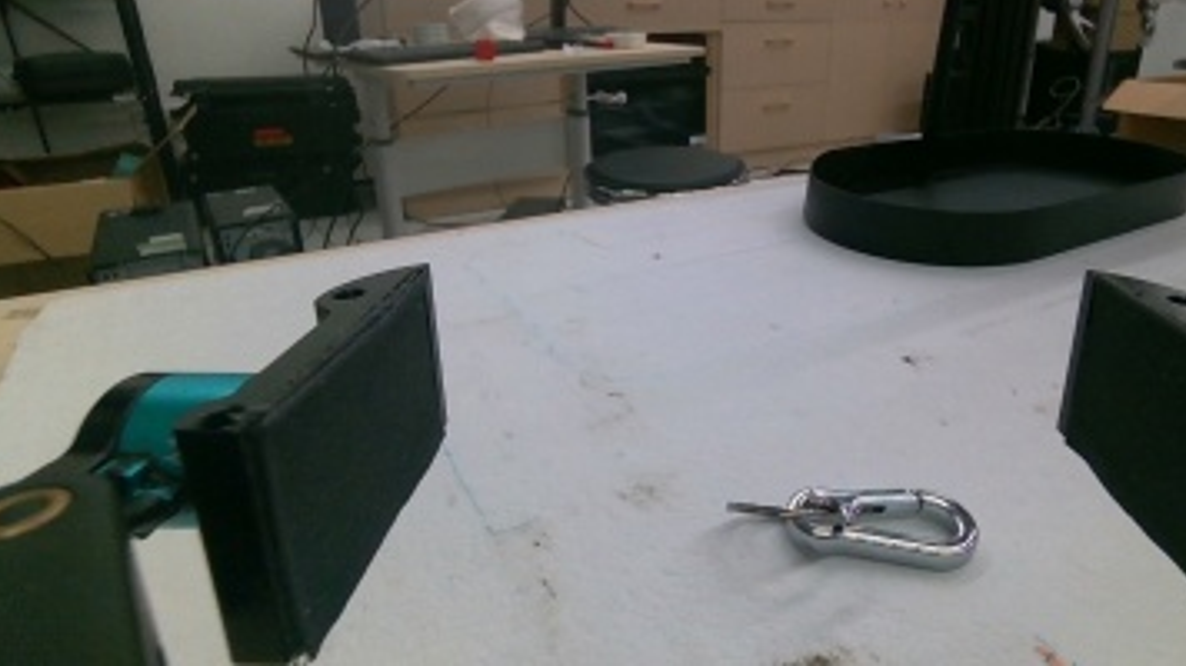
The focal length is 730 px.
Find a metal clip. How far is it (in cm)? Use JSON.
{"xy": [881, 521], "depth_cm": 19.7}
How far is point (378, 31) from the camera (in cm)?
189.1
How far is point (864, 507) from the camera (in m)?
0.196
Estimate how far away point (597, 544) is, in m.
0.189
